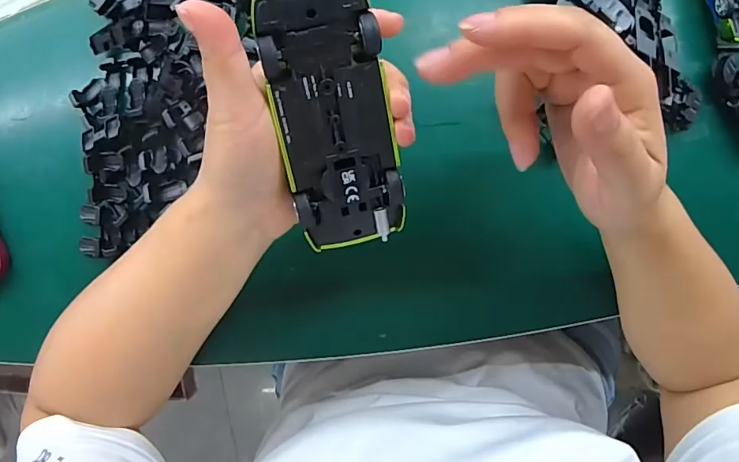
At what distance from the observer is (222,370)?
1059 mm

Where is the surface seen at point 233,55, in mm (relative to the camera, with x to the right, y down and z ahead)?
(-54, -70, 179)

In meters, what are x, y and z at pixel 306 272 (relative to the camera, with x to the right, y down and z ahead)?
(-0.040, 0.027, 0.311)

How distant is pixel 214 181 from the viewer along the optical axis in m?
0.213

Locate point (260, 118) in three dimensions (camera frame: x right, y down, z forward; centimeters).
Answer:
(-4.6, -4.8, 19.9)

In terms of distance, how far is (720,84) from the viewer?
0.952ft

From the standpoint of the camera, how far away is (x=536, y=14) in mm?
150

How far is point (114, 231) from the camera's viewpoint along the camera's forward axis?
30.8cm

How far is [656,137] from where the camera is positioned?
0.556ft

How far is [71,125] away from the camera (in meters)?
0.301

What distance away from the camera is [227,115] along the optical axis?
193 millimetres

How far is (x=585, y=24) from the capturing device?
149 millimetres
